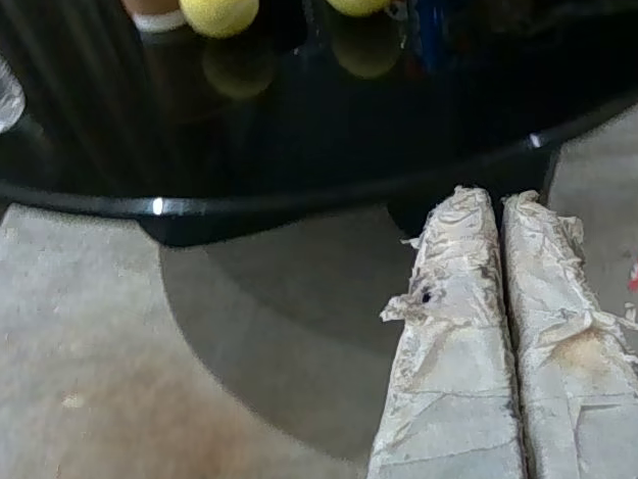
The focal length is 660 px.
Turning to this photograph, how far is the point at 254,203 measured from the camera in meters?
0.455

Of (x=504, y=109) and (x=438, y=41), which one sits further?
(x=438, y=41)

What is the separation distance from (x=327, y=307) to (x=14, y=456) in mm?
417

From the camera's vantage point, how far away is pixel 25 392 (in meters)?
0.933

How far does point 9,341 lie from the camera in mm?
1004

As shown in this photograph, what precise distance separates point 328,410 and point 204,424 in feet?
0.501

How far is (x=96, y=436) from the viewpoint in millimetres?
860

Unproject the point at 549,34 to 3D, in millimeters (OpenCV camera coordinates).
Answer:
(198, -177, 545)

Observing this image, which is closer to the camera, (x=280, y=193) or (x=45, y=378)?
(x=280, y=193)

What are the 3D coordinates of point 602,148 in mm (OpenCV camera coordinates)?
(476, -154, 1047)

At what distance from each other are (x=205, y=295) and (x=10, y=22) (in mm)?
426

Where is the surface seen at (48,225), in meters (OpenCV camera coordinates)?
(-0.431, -0.022, 1.167)

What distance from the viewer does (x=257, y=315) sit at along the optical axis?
3.104 ft

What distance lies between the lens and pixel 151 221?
471mm

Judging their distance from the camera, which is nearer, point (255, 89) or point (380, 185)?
point (380, 185)

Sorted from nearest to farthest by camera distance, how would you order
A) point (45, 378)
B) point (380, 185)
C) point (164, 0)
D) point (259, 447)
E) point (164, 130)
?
point (380, 185) → point (164, 130) → point (164, 0) → point (259, 447) → point (45, 378)

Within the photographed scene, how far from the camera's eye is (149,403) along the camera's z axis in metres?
0.877

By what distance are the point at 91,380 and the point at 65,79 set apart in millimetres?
453

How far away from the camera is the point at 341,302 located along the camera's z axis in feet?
3.054

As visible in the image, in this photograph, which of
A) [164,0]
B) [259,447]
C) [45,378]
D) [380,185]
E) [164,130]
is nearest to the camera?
[380,185]

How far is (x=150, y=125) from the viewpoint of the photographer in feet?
1.785

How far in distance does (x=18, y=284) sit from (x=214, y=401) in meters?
0.411

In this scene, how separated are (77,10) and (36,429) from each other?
0.510m
